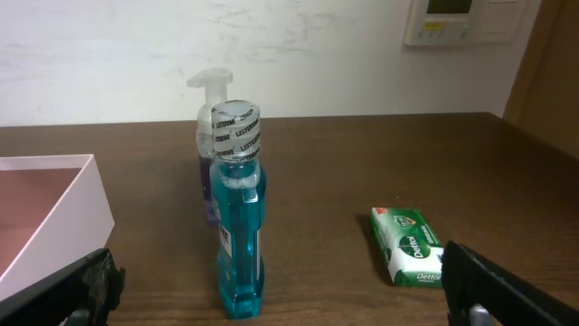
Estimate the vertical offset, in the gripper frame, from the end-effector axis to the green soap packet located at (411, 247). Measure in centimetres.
Down by 13.1 centimetres
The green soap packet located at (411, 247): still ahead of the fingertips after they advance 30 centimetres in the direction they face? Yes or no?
No
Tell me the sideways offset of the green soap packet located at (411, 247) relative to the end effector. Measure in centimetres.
Right by 13.4 centimetres
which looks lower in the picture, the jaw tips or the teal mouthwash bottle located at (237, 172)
The jaw tips
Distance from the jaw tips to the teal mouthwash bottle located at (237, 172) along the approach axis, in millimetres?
Approx. 108 millimetres
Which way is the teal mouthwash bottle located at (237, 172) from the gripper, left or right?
Left
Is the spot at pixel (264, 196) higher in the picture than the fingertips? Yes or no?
Yes
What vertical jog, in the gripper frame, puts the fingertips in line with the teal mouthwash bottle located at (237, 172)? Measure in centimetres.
Down by 2.7 centimetres
